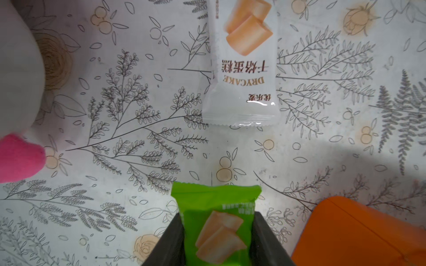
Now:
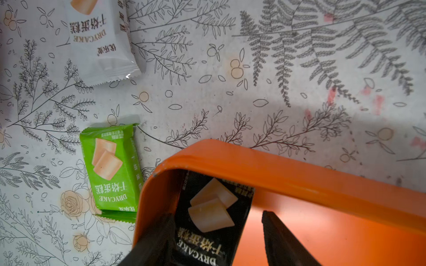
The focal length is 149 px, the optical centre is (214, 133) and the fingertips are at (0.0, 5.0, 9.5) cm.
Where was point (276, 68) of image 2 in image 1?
[399, 141]
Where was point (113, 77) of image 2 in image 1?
[246, 121]
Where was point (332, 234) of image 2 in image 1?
out of view
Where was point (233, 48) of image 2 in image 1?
[368, 116]
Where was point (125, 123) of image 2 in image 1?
[241, 168]
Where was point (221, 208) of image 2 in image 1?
out of view
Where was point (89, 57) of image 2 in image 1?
[233, 100]
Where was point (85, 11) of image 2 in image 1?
[241, 51]
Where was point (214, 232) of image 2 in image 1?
out of view
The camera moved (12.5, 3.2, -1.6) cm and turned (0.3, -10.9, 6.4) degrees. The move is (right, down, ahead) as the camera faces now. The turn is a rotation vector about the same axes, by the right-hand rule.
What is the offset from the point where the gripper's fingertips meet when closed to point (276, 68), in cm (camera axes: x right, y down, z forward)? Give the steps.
In image 1: (399, 141)
Lens distortion: small
Without the rotation = (399, 141) rotated by (-0.3, 10.9, -6.4) degrees = (494, 115)
Parallax in x = 494 - 276 = 218 px
Pixels from centre = 494 - 214 = 280 px
Depth = (focal length * move right - pixels from centre * move ahead) / parallax = (149 * 12.5 - 280 * (-1.6)) / 218 = (1862.5 - (-448)) / 218 = 2310.5 / 218 = 10.6 cm
Right of the camera ≈ 4.4 cm
Down from the camera ≈ -4.3 cm
Offset = (right, down, depth) - fingertips = (4.4, -4.3, 10.6) - (0.0, 5.0, 9.5) = (4.4, -9.3, 1.1) cm
Would closing now pinch that exact spot? no
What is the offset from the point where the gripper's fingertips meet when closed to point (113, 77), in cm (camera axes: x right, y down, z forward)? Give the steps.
In image 1: (246, 121)
Lens distortion: small
Without the rotation = (246, 121) rotated by (-0.3, 10.9, -6.4) degrees = (276, 116)
Parallax in x = 276 - 113 = 163 px
Pixels from centre = 276 - 214 = 62 px
Depth = (focal length * move right - pixels from centre * move ahead) / parallax = (149 * 12.5 - 62 * (-1.6)) / 163 = (1862.5 - (-99.2)) / 163 = 1961.7 / 163 = 12.0 cm
Right of the camera ≈ -8.1 cm
Down from the camera ≈ -4.3 cm
Offset = (right, down, depth) - fingertips = (-8.1, -4.3, 12.0) - (0.0, 5.0, 9.5) = (-8.1, -9.3, 2.5) cm
Would closing now pinch that exact spot? no
